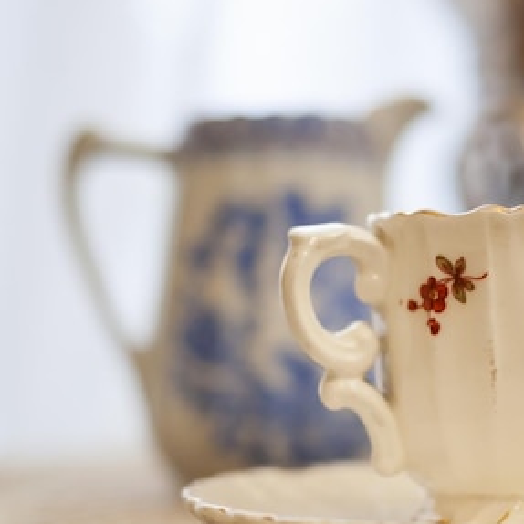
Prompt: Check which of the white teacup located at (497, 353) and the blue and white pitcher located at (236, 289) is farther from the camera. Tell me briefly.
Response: Farther: the blue and white pitcher

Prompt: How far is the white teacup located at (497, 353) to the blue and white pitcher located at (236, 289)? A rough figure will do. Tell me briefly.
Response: Around 15 cm.

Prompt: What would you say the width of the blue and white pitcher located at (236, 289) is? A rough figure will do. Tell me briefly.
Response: Best guess: 10 cm.

